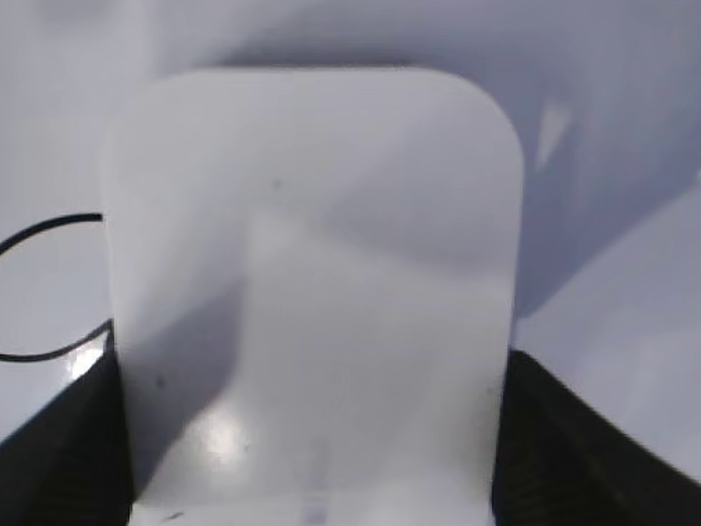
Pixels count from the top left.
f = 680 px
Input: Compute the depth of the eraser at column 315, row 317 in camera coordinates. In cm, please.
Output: 10.4 cm
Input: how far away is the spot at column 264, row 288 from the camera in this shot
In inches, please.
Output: 4.0 in
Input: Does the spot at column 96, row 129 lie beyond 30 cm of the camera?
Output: no
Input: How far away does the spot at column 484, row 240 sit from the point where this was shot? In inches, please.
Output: 4.0 in
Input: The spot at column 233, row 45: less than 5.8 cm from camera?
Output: no
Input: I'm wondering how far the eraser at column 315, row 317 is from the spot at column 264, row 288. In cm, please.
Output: 0.9 cm
